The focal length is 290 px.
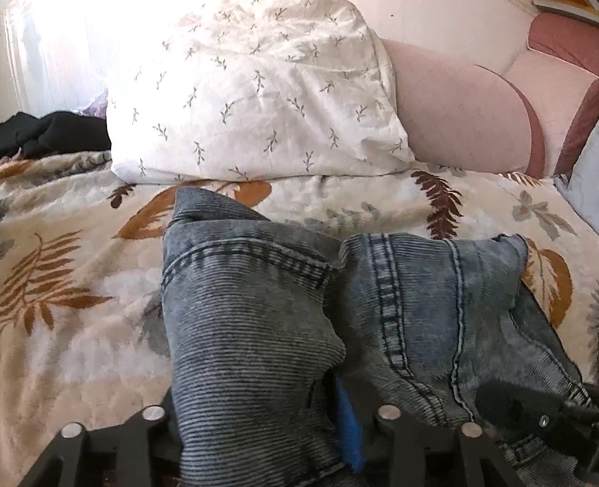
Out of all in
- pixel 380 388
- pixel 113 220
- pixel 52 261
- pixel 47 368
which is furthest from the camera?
pixel 113 220

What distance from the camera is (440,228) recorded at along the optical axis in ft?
0.841

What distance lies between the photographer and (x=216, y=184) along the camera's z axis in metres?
0.305

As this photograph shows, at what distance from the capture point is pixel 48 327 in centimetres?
13.9

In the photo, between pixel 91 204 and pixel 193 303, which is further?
pixel 91 204

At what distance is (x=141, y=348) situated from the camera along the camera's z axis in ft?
0.479

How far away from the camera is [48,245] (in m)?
0.217

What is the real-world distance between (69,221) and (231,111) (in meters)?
0.220

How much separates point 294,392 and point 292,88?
0.287 m

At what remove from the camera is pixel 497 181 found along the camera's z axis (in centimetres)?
40.4

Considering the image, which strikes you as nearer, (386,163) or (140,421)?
(140,421)

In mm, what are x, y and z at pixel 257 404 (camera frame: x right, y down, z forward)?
(-12, 49, 77)

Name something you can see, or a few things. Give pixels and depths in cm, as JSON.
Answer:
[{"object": "grey-blue jeans", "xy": [322, 312], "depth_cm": 11.3}, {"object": "black garment", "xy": [42, 137], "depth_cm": 29.0}, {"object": "pink padded headboard", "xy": [462, 111], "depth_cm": 39.7}, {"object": "leaf-print blanket", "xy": [56, 289], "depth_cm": 16.9}]

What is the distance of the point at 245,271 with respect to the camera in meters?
0.106

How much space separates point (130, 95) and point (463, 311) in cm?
39.4

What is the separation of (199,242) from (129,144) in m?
0.263

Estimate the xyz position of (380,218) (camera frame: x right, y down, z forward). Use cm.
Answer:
(7.5, -2.4, 26.1)

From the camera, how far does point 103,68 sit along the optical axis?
0.488m
